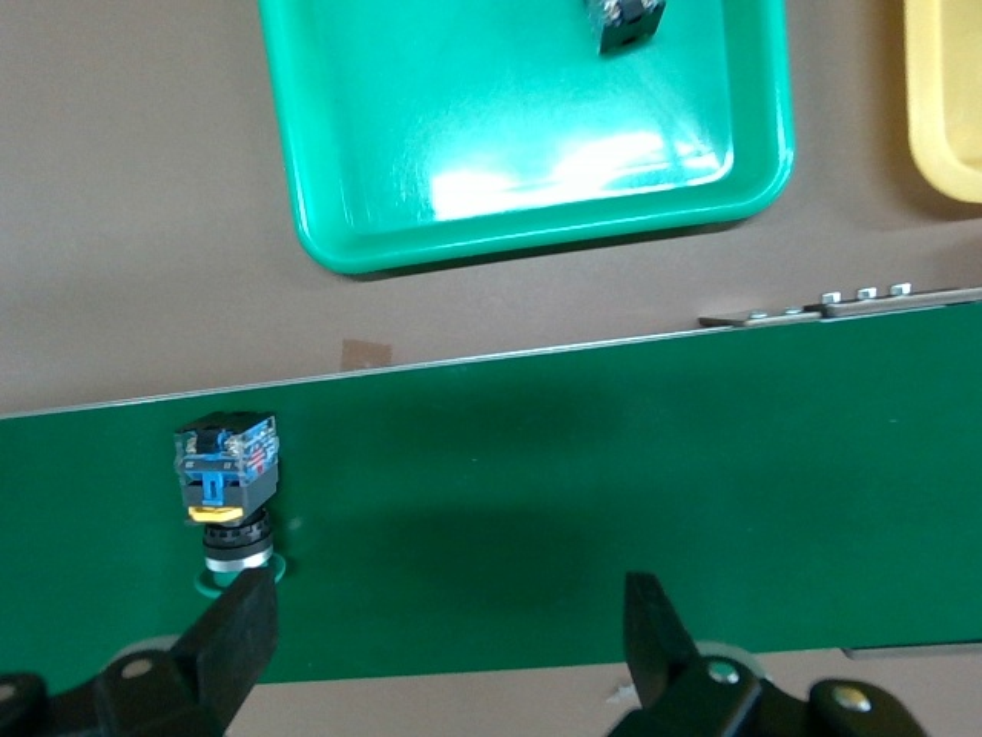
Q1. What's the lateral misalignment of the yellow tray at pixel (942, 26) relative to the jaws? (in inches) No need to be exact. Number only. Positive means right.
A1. +9

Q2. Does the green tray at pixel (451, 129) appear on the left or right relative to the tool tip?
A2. left

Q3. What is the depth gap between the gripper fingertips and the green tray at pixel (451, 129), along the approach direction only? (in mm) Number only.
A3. 176

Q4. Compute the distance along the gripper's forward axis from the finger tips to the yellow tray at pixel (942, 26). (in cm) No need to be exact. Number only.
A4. 15

